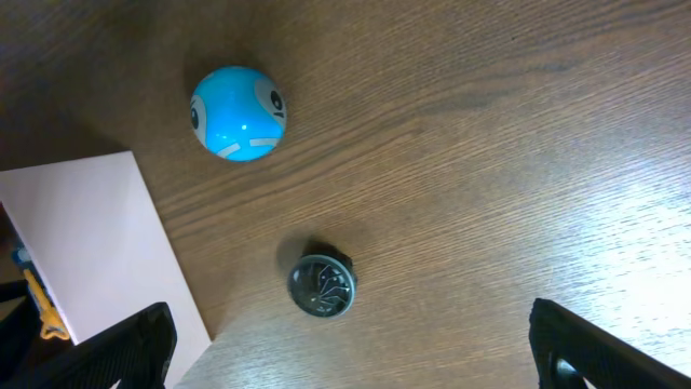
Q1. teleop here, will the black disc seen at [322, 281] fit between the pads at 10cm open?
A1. Yes.

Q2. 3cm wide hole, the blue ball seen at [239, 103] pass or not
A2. No.

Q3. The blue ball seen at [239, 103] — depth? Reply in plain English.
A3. As far as I can tell, the blue ball seen at [239, 103] is 20.6cm from the camera.

